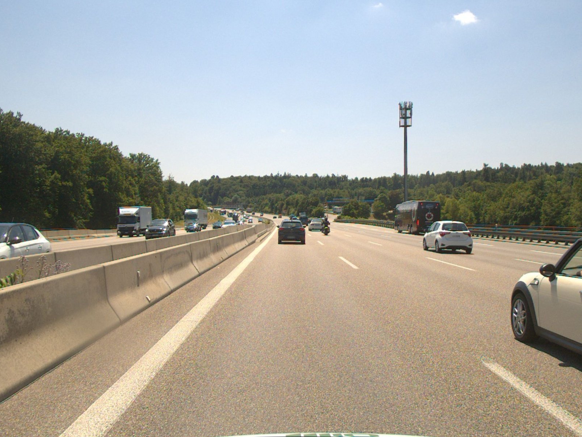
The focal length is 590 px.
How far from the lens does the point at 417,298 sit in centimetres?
1149

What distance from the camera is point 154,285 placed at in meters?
10.7

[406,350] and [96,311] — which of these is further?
[96,311]

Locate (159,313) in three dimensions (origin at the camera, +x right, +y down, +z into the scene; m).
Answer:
(-2.08, 1.42, 9.32)

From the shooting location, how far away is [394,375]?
5778 millimetres

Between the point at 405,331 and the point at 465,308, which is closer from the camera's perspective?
the point at 405,331

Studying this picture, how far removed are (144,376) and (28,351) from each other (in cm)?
110

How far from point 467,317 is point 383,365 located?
3.63 meters

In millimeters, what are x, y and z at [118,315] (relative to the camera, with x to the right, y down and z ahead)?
(-2395, 1280, 8225)

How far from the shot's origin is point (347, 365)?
616 centimetres

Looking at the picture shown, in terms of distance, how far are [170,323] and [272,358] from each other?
257cm

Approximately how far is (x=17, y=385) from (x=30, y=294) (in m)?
1.06

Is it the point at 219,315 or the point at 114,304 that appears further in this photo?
the point at 219,315

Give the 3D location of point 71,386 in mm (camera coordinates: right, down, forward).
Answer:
(-1976, 1437, 5327)

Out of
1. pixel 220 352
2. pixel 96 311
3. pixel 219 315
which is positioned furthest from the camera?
pixel 219 315

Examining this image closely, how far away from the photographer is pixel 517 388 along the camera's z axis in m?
5.30

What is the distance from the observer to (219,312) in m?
9.52

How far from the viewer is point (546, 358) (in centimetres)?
646

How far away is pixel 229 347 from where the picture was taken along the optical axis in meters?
6.99

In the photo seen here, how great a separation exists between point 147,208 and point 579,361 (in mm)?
70997

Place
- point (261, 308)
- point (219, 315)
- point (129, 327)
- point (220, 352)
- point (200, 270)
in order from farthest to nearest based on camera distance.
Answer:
point (200, 270) > point (261, 308) > point (219, 315) > point (129, 327) > point (220, 352)

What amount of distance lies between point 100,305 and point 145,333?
703 millimetres

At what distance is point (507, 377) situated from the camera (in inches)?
226
